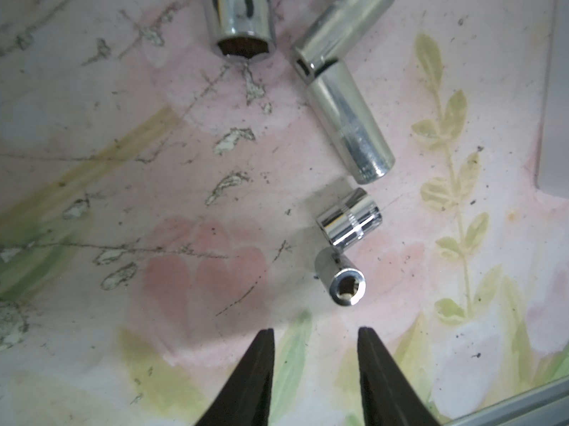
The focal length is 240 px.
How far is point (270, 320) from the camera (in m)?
0.122
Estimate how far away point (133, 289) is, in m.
0.104
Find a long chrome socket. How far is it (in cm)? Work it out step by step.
Position in the image: (238, 20)
Endpoints: (208, 31), (274, 31)
Size in the image = 274 - 208 = 66 px
True size: about 2.2 cm
Depth = focal length * true size / size in the image = 240 * 2.2 / 66 = 8.0 cm
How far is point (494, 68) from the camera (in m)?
0.129
